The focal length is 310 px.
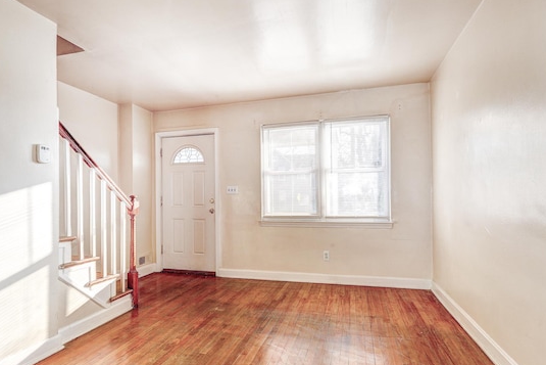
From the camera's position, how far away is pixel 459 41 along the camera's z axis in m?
2.75

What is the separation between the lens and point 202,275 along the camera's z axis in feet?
14.9

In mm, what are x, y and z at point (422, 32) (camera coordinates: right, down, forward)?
(1232, -1239, 2677)

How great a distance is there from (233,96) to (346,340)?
3.22 m

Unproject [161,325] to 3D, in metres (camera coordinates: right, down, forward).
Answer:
(-1.01, 1.29, 2.72)

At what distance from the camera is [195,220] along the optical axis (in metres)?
4.68

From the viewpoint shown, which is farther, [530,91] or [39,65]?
[39,65]

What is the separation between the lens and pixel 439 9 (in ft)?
7.76

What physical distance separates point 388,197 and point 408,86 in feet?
4.56

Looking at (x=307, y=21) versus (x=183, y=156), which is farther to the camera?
(x=183, y=156)

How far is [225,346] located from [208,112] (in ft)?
10.8

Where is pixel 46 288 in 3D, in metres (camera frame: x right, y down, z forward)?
(-1.68, 0.79, 2.21)

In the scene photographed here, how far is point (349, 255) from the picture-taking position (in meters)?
4.03

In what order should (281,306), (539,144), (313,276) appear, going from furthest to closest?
(313,276) → (281,306) → (539,144)

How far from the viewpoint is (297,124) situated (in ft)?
14.0

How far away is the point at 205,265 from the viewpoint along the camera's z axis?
4.61 m

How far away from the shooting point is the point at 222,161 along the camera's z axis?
4.55 m

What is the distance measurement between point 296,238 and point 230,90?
2.13 metres

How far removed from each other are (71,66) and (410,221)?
4160mm

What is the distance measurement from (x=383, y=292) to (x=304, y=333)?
4.97 ft

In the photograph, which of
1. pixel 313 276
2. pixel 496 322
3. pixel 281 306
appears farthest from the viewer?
pixel 313 276

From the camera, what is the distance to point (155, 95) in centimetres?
410

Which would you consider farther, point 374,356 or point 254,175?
point 254,175
